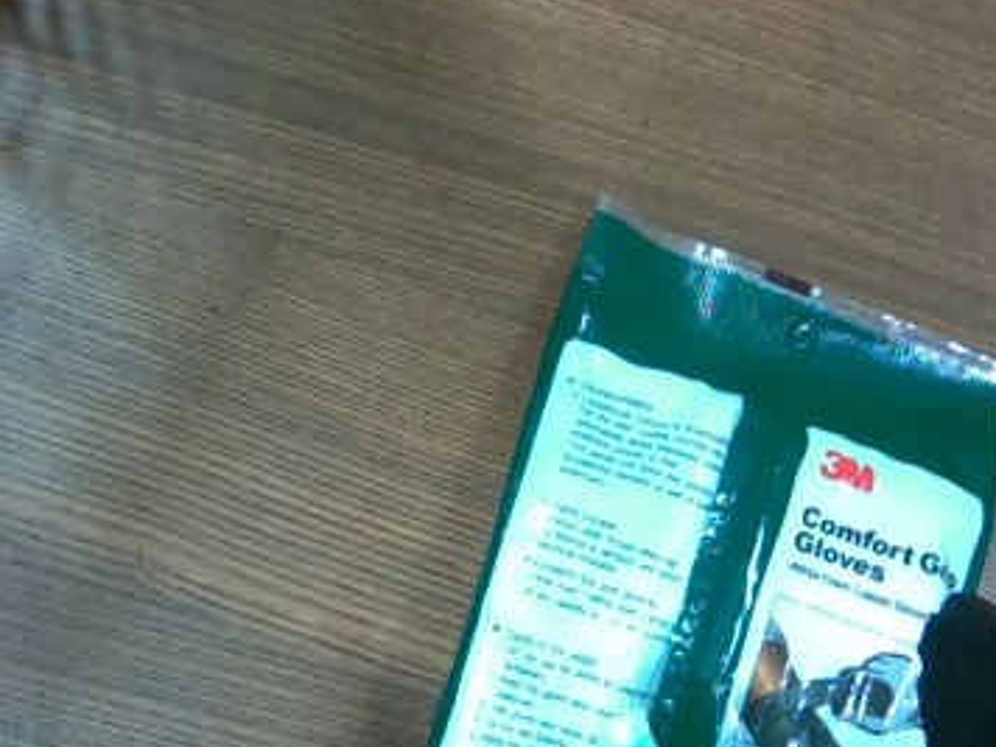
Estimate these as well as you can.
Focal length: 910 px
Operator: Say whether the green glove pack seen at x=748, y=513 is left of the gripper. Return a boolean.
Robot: False
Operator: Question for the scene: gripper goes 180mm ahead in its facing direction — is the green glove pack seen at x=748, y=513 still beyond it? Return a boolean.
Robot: False
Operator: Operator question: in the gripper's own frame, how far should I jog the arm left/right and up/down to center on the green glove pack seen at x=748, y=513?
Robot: 79mm right, then 76mm down
